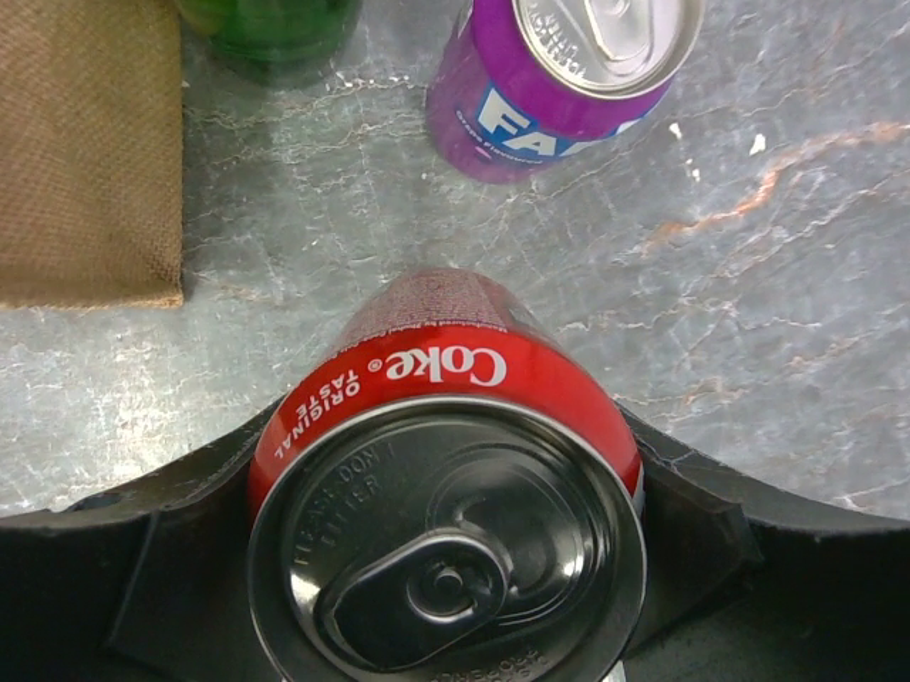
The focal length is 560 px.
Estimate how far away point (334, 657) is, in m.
0.08
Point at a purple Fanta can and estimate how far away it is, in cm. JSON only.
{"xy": [542, 78], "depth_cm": 14.5}
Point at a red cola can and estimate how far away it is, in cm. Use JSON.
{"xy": [447, 476], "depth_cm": 7.5}
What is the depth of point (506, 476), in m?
0.08
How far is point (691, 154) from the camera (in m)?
0.27
